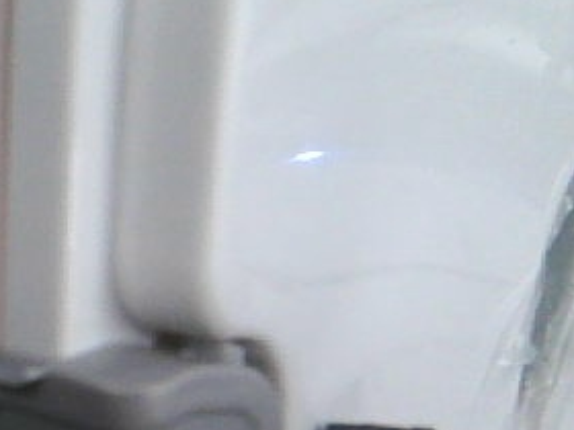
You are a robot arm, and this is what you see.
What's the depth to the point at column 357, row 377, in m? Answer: 0.116 metres.
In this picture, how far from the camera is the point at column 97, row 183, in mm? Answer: 97 millimetres.
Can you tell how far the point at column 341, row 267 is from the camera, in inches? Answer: 4.4 inches.
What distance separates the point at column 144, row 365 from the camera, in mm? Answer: 92 millimetres.
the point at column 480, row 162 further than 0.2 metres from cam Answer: No.
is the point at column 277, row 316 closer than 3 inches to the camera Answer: No.
